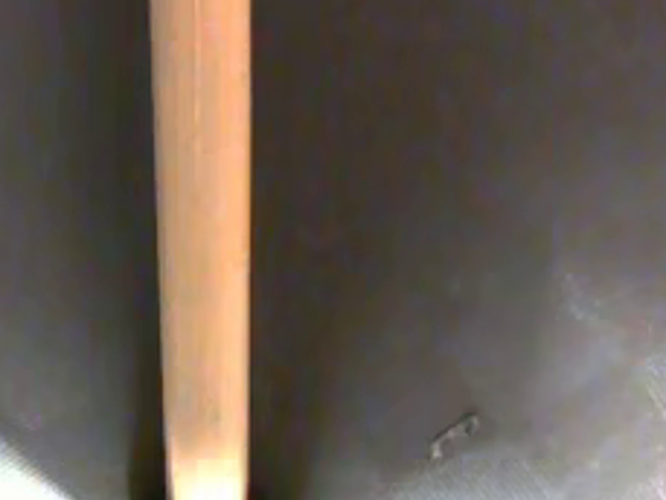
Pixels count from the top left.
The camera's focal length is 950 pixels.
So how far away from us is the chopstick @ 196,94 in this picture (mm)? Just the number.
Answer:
73
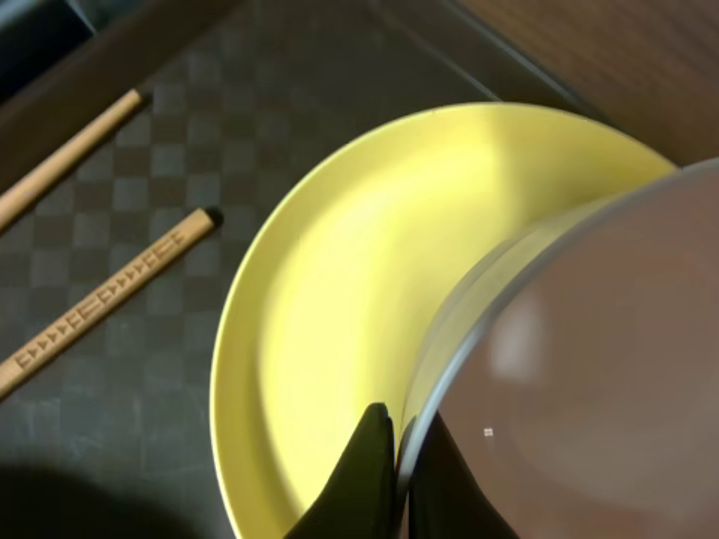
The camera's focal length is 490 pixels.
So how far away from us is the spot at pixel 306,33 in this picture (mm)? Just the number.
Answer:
196
